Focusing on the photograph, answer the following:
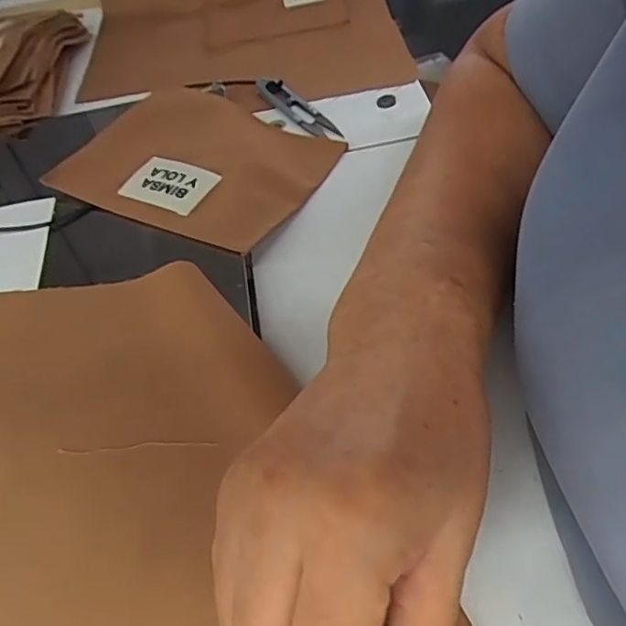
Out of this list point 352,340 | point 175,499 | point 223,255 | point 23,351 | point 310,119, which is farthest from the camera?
point 310,119

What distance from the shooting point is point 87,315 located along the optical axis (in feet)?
1.048

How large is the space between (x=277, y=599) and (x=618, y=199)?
15.9cm

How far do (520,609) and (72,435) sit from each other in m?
0.207

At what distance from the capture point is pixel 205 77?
56.2cm

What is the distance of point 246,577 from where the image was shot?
0.529ft

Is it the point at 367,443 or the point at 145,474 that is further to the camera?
the point at 145,474

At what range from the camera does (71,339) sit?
1.018 feet

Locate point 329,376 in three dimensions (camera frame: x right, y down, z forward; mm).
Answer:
(6, 22, 201)

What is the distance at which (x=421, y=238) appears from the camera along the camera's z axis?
234mm

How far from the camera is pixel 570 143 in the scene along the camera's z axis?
0.650ft

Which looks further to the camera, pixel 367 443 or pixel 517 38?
pixel 517 38

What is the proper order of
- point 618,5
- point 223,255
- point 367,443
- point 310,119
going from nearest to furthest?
point 367,443
point 618,5
point 223,255
point 310,119

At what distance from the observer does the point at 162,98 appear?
451 millimetres

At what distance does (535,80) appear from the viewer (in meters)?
0.289

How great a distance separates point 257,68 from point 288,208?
0.262 metres

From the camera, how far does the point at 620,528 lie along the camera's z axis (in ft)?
0.522

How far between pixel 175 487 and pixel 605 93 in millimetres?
221

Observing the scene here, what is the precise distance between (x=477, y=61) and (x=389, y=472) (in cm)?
24.4

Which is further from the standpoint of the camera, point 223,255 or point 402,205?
point 223,255

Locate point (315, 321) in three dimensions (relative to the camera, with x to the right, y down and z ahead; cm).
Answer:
(0.1, 0.5, 32.8)

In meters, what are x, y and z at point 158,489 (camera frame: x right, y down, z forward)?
(-0.066, 0.076, 0.248)

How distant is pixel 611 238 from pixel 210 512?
0.600 feet
